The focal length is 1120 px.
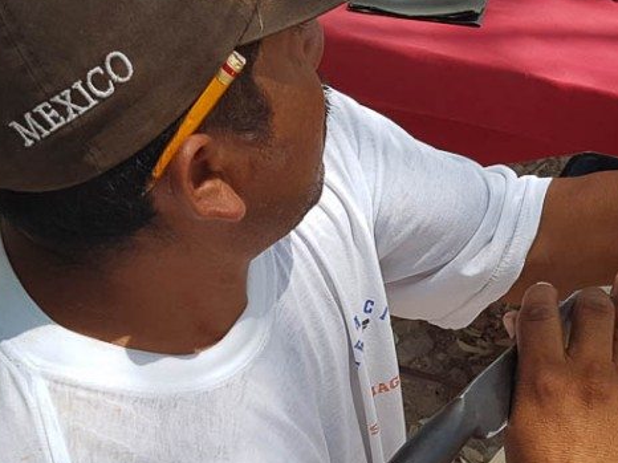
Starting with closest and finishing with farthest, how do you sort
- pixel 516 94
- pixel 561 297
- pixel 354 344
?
pixel 354 344
pixel 561 297
pixel 516 94

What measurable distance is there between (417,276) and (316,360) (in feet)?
0.96

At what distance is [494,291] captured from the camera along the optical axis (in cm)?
157

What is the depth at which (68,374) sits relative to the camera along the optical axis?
1050 mm

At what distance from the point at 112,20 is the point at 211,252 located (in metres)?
0.27

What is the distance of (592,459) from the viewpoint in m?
1.03

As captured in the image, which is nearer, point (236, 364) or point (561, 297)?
point (236, 364)

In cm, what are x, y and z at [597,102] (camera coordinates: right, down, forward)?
(51, -23, 197)

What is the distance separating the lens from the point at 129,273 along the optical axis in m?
1.08

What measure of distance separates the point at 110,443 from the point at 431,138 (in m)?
1.26

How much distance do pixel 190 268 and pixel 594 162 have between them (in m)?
1.71

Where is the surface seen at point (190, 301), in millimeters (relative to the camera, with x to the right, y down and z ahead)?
(-119, 72, 1139)

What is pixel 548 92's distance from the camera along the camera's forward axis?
1999 mm

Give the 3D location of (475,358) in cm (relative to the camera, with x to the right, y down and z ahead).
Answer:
(45, 35, 301)

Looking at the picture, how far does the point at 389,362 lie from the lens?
1.50m

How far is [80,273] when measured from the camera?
1.07 m

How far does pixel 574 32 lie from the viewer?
2.13 metres

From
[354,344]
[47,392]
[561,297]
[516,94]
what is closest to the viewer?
[47,392]

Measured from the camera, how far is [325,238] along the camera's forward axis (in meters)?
1.37

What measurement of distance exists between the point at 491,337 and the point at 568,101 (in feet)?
3.98

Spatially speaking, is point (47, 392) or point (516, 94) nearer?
point (47, 392)

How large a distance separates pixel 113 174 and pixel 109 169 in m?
0.01

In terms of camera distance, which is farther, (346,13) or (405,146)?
(346,13)
